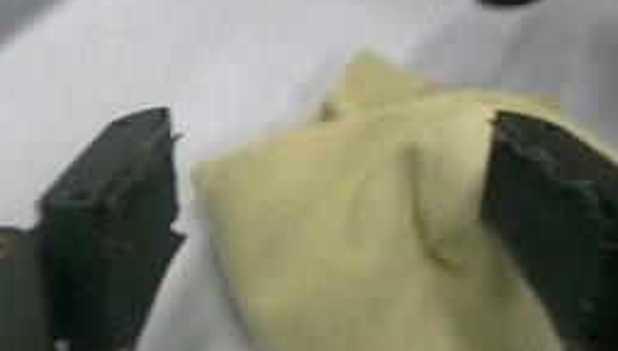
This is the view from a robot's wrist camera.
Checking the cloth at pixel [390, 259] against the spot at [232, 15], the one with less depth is the cloth at pixel [390, 259].
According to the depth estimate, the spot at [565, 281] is 8 cm from the camera.
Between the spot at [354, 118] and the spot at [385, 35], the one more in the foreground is the spot at [354, 118].
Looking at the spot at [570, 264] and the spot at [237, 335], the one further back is the spot at [237, 335].
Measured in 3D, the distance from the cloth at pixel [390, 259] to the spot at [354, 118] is 4 cm.
